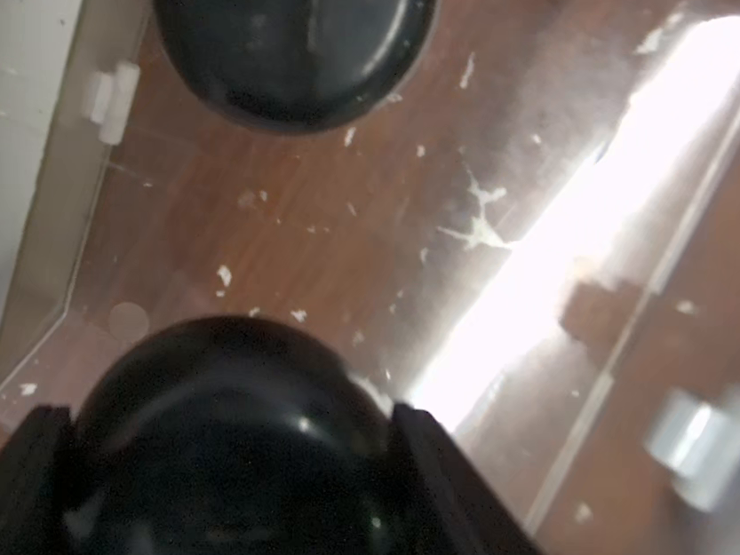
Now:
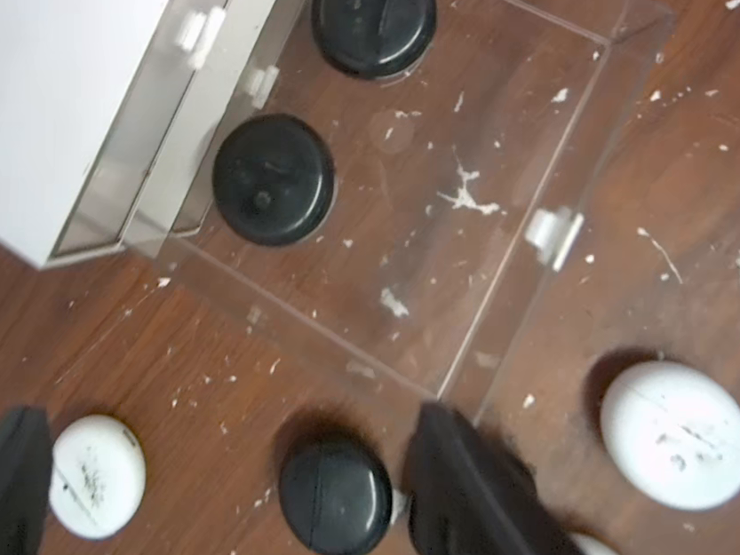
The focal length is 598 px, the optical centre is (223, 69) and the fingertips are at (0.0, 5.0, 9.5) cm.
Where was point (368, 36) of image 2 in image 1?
[285, 56]
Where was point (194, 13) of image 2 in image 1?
out of view
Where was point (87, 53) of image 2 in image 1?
out of view
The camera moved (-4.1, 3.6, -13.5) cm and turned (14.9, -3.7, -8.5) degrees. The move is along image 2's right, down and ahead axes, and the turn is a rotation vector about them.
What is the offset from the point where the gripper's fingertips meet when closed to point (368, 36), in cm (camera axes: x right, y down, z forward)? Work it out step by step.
In image 1: (285, 56)
Lens distortion: small
Without the rotation = (285, 56) rotated by (-14.9, 3.7, 8.5) degrees = (316, 227)
Shift in y = 227 - 36 = 191 px
Pixels from centre = 227 - 69 = 158 px
Depth = (focal length * move down - pixels from centre * move ahead) / shift = (598 * 3.6 - 158 * (-13.5)) / 191 = (2152.8 - (-2133)) / 191 = 4285.8 / 191 = 22.4 cm
Right of the camera = (x - centre x) * depth / focal length = (368 - 223) * 22.4 / 598 = 5.4 cm
Down from the camera = (y - centre y) * depth / focal length = (36 - 69) * 22.4 / 598 = -1.2 cm
From the fingertips = (right, down, depth) - fingertips = (5.4, -1.2, 22.4) - (0.0, 5.0, 9.5) = (5.4, -6.2, 12.9) cm
Would the fingertips close on that exact spot? no
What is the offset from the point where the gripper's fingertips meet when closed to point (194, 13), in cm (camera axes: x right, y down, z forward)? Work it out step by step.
In image 1: out of view, so can't triangulate
Estimated depth: about 19.3 cm
Right of the camera = (x - centre x) * depth / focal length = (194 - 223) * 19.3 / 598 = -0.9 cm
Down from the camera = (y - centre y) * depth / focal length = (13 - 69) * 19.3 / 598 = -1.8 cm
From the fingertips = (right, down, depth) - fingertips = (-0.9, -1.8, 19.3) - (0.0, 5.0, 9.5) = (-0.9, -6.8, 9.8) cm
Would the fingertips close on that exact spot? no
